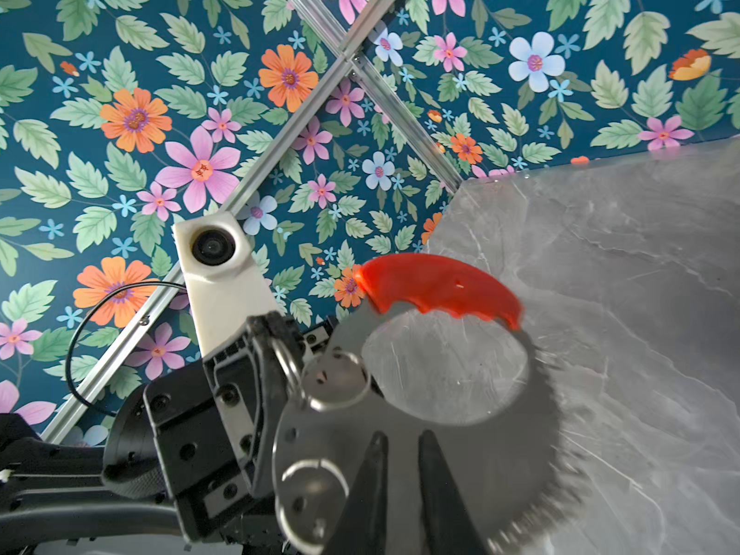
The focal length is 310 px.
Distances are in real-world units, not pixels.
How far is the spot at (228, 389) away from the spot at (540, 41)? Round it.

about 56 centimeters

What's the depth of the spot at (276, 399) in this frame? Round it.

about 11 centimeters

What's the 3D distance the spot at (556, 234) to the spot at (330, 290)? Round it.

about 50 centimeters

How far away does the spot at (255, 181) sit from the point where this was shot? Round it.

about 65 centimeters

farther from camera: the spot at (330, 290) than the spot at (556, 234)?

yes

Quick one: depth of the spot at (689, 441)? Round it.

about 25 centimeters

